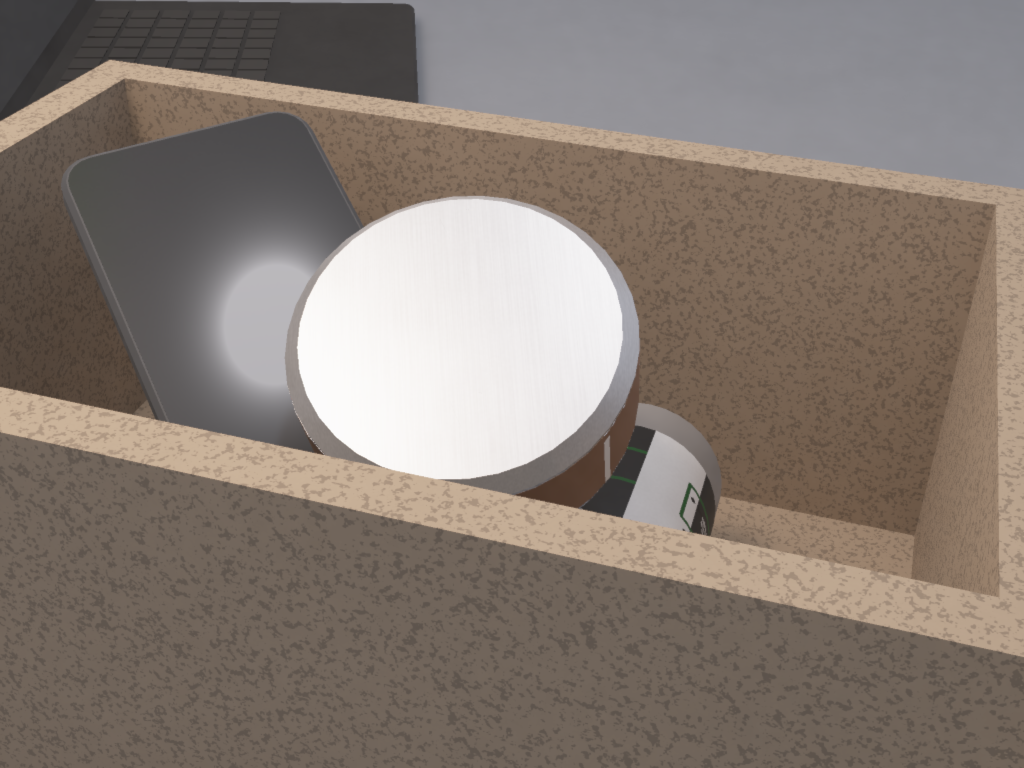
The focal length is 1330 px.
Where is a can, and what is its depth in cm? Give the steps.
Position in the image: (470, 350)
Edge pixels: (297, 302), (639, 374)
Apparent size = √((639 − 297)² + (374 − 302)²) = 349 px
True size ≈ 8.4 cm
Distance = focal length × true size / apparent size = 1330 × 8.4 / 349 = 32.0 cm
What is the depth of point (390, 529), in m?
0.24
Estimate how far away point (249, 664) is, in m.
0.27
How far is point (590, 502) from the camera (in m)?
0.34
